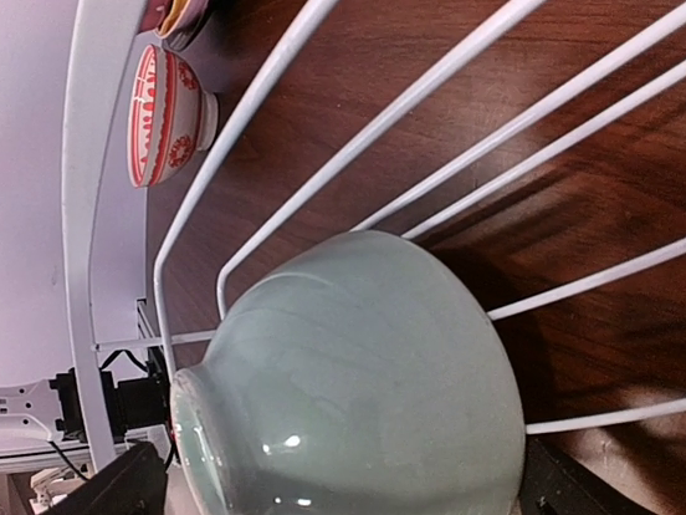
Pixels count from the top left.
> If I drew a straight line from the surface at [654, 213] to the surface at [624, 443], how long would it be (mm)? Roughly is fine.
64
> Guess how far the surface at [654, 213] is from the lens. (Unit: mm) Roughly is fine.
86
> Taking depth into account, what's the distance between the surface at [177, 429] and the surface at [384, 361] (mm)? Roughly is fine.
75
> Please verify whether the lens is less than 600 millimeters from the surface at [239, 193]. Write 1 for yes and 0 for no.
1
